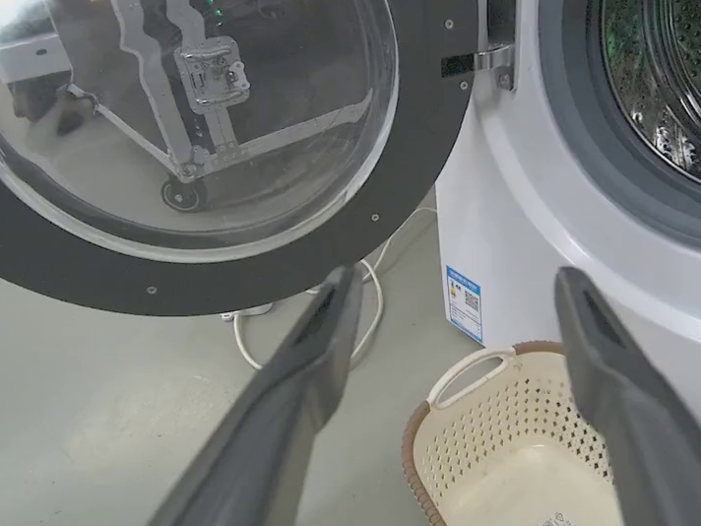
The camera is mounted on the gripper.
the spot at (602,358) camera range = 8 centimeters
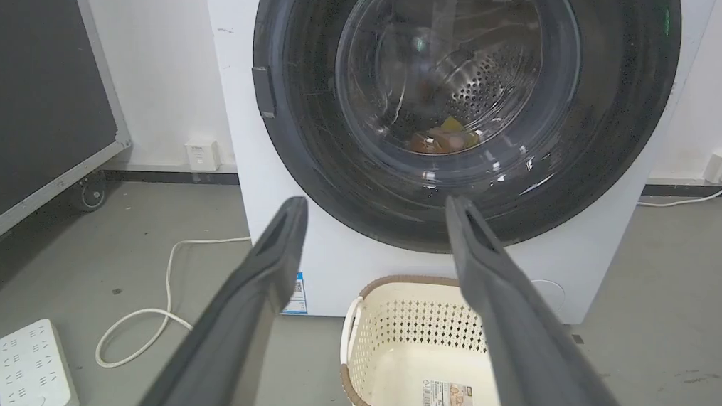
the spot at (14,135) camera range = 79 centimeters
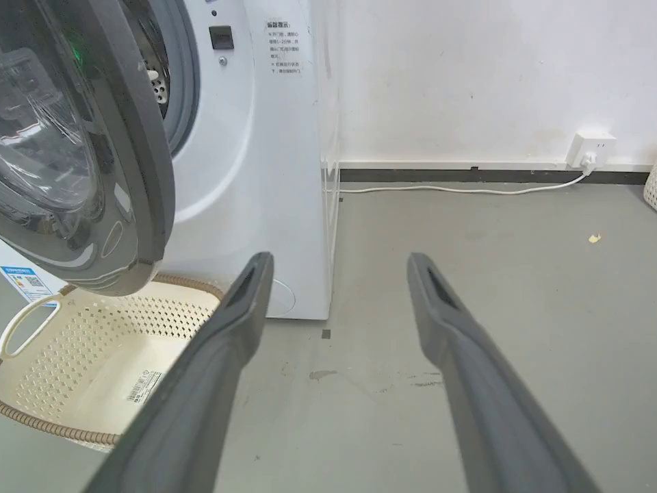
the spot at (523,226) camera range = 85 centimeters
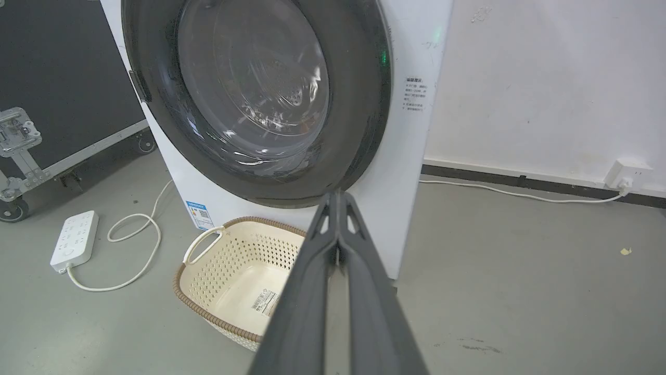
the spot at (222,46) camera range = 45 centimeters
